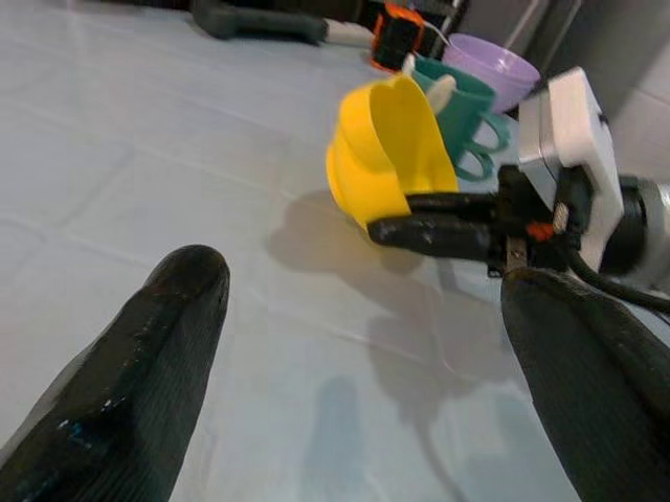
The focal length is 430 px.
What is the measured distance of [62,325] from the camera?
0.190 meters

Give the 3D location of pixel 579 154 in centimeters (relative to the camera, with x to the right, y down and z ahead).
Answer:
(9.5, -3.8, 16.5)

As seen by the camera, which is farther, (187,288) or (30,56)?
(30,56)

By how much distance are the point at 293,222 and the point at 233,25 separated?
1.253ft

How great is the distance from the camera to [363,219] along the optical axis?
0.254 meters

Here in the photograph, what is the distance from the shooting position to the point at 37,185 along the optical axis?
252 mm

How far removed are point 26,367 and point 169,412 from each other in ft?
0.483

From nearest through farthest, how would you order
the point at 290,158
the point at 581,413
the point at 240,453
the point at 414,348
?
1. the point at 581,413
2. the point at 240,453
3. the point at 414,348
4. the point at 290,158

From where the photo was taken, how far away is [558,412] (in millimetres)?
78

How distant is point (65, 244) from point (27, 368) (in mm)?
76

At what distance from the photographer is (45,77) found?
0.354 metres

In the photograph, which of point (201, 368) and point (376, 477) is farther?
point (376, 477)

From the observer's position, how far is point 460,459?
0.200 m

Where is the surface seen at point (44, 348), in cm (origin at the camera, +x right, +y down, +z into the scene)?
(-12.5, 4.2, 18.0)

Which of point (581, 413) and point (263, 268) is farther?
point (263, 268)

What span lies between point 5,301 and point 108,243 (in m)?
0.056

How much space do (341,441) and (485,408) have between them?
85 millimetres

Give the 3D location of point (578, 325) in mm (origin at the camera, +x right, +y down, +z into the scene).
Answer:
(42, 13, 72)

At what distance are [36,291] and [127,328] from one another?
173 millimetres

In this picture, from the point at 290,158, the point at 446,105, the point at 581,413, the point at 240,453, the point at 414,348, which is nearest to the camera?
the point at 581,413

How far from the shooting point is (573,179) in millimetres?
169

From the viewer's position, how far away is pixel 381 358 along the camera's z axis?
23.1 centimetres

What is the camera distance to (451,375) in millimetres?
236
